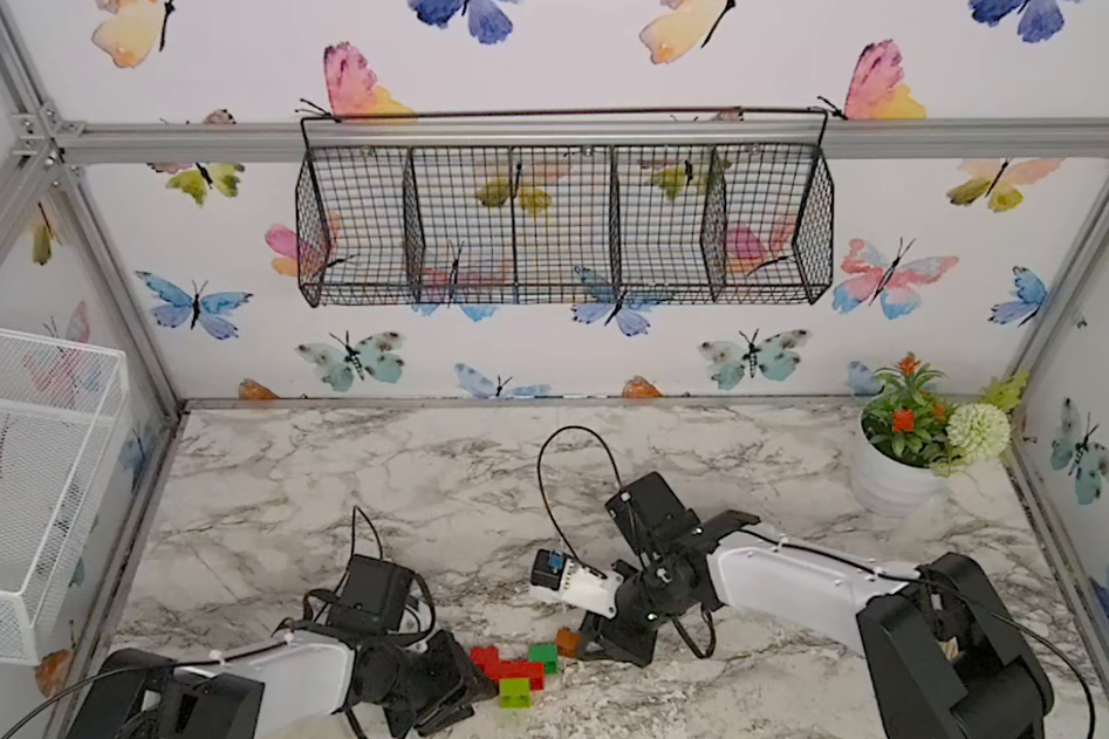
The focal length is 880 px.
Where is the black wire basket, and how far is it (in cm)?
(450, 204), 99.2 cm
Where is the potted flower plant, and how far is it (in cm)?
(908, 443), 100.7 cm
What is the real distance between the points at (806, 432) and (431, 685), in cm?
65.2
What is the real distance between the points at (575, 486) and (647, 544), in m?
0.342
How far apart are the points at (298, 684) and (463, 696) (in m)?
0.264
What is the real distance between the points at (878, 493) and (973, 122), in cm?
42.5
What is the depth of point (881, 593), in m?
0.584
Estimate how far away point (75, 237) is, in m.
1.024
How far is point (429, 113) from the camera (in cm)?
95.6
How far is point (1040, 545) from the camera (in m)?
1.107
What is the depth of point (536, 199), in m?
0.991
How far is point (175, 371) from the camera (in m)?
1.227
